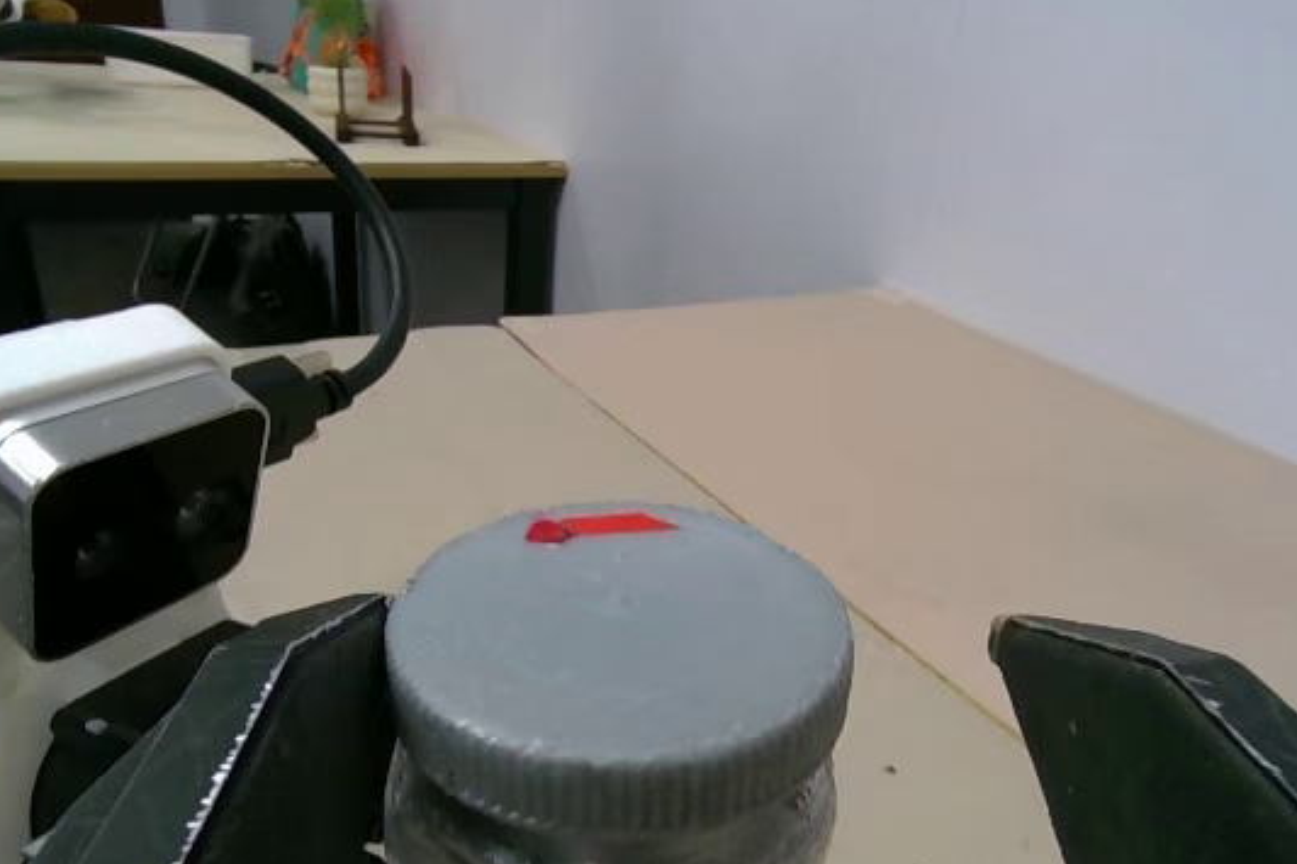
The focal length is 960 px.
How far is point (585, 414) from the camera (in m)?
0.593
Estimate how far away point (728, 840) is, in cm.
8.8
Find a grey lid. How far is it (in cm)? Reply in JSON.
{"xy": [619, 636], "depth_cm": 8.6}
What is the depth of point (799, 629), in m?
0.094
